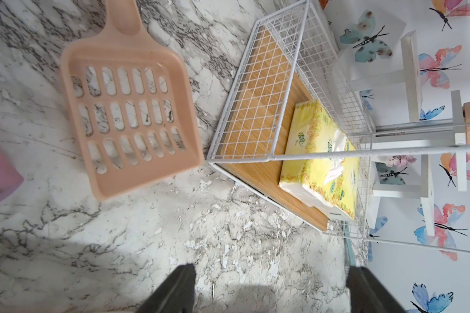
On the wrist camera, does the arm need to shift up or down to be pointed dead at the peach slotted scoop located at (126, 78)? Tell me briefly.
Up from the camera's view.
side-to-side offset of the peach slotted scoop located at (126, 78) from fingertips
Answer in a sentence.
I'd say 11.1 centimetres left.
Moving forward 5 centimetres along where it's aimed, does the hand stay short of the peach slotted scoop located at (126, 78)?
Yep
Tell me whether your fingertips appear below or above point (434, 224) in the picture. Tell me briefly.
In the picture, the fingertips are below point (434, 224).
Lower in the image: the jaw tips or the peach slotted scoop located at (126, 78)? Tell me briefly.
In the image, the jaw tips appear lower than the peach slotted scoop located at (126, 78).
